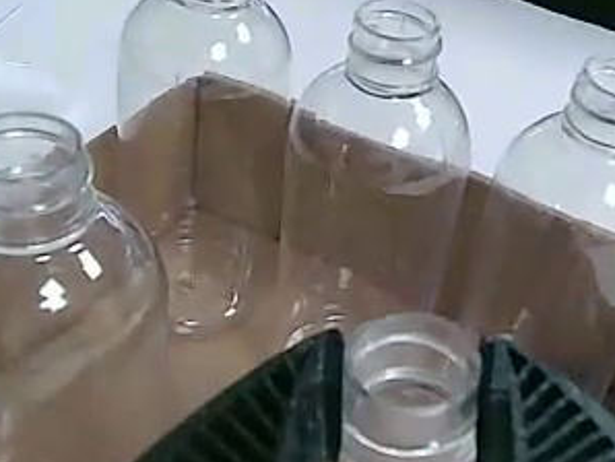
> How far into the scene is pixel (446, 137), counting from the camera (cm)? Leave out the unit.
19.5
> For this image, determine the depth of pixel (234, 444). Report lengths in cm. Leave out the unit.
11.0
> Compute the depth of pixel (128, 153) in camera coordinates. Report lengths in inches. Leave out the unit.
9.7
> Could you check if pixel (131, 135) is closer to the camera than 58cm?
yes
